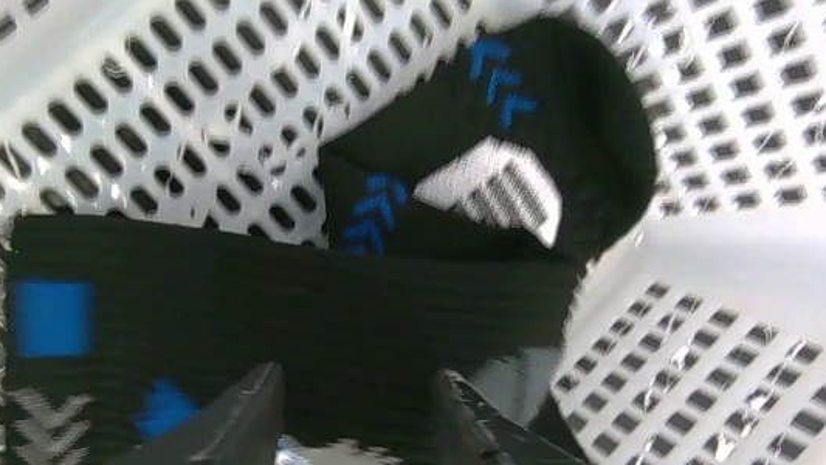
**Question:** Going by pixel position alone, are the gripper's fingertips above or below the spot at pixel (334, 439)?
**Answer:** Above

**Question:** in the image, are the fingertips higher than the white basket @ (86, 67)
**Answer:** No

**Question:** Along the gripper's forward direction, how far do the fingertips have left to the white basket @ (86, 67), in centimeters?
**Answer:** 8.4 cm

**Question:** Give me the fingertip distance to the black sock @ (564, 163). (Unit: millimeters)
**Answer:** 102 mm

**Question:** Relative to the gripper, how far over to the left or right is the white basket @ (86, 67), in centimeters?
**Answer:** Left: 8.1 cm

